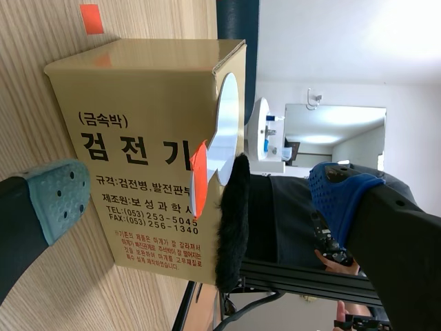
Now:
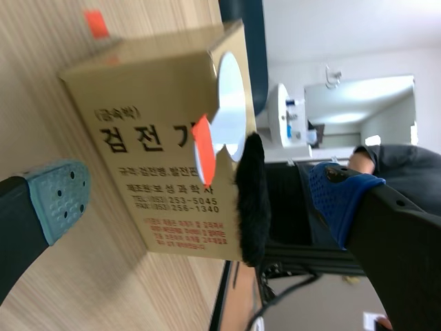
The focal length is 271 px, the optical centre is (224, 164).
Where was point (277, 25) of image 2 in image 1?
[267, 41]
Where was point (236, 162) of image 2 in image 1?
[223, 186]
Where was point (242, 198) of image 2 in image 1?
[225, 224]
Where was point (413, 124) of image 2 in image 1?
[380, 154]
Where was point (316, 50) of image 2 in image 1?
[301, 71]
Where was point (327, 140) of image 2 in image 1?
[300, 158]
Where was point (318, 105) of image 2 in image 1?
[296, 124]
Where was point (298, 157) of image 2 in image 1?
[271, 172]
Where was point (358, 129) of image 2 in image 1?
[330, 152]
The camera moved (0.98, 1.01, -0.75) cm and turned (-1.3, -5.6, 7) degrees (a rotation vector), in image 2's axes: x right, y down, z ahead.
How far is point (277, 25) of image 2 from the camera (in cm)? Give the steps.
Same point in image 1: (267, 41)
Lens distortion: small
Corrected for the turn = (267, 41) rotated by (1.3, 5.6, -7) degrees = (279, 25)
Shift in x = 279 - 277 = 2 px, too small to triangulate
Depth ≈ 190.8 cm
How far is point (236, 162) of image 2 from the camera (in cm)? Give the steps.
Same point in image 1: (223, 186)
Lens distortion: small
Corrected for the turn = (223, 186) rotated by (1.3, 5.6, -7) degrees = (252, 178)
Shift in x = 252 - 236 = 16 px
Pixels from centre = 252 - 224 = 28 px
Depth = (focal length · move right - pixels from centre · move ahead) / shift = (271 · 0.98 - 28 · (-0.75)) / 16 = (265.58 - (-21)) / 16 = 286.58 / 16 = 17.9 cm
